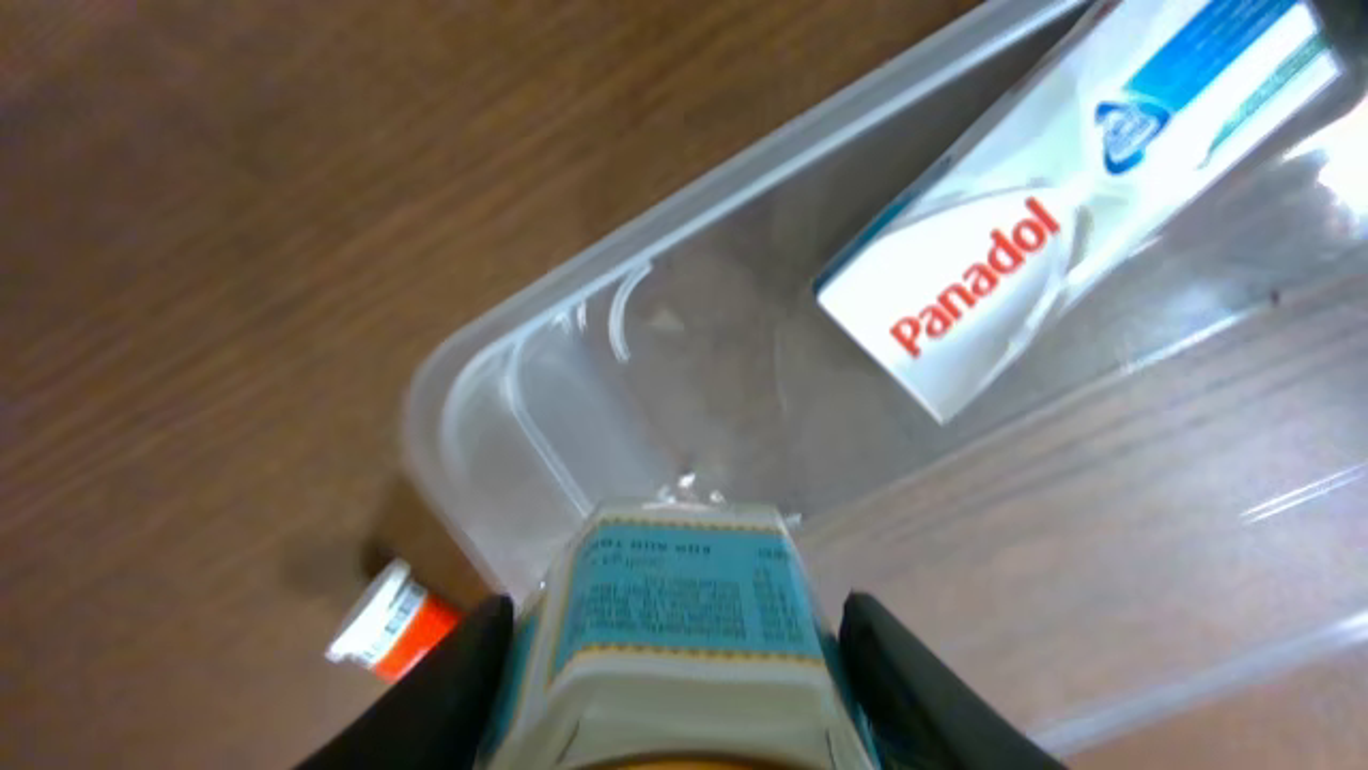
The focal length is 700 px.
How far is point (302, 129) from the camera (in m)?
0.205
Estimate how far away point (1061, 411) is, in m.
0.223
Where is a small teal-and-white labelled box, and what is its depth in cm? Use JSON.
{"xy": [667, 621], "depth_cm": 7.2}
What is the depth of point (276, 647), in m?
0.267
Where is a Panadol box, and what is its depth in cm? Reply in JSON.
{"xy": [1005, 279], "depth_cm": 17.8}
